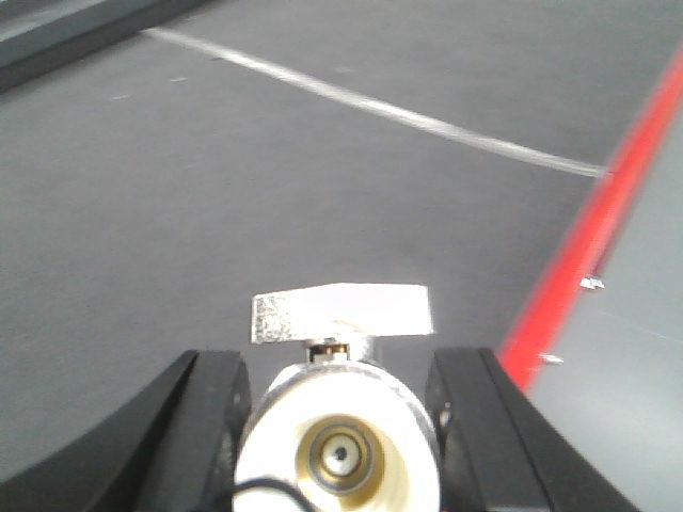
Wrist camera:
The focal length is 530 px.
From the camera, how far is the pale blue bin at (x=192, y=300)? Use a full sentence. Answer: There isn't a pale blue bin in this view.
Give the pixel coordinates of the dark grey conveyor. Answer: (x=213, y=191)
